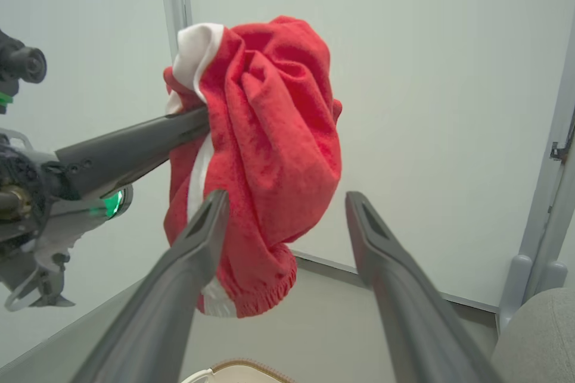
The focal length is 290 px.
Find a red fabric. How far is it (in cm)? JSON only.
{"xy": [274, 109], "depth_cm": 12.2}
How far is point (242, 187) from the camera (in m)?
0.131
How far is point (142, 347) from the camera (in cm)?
5.7
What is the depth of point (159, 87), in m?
0.825
